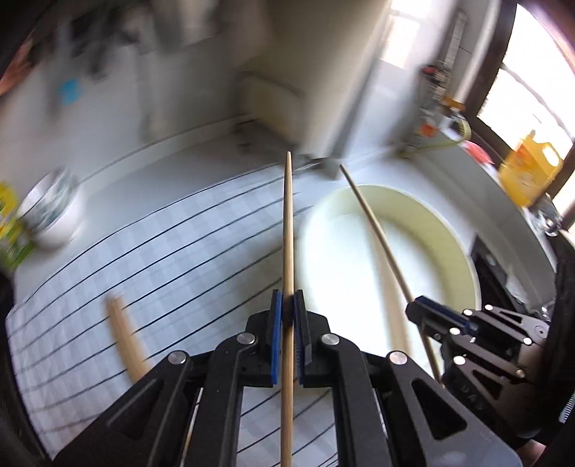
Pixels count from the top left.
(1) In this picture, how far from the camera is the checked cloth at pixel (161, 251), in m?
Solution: 0.285 m
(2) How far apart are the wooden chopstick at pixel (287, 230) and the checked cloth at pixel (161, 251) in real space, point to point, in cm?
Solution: 23.1 cm
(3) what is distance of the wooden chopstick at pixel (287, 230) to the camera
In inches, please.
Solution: 5.8 in
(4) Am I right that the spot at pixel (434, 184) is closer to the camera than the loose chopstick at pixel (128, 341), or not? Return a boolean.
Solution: false
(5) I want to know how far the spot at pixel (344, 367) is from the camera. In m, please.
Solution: 0.060 m
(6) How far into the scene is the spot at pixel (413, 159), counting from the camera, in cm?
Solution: 55.0 cm
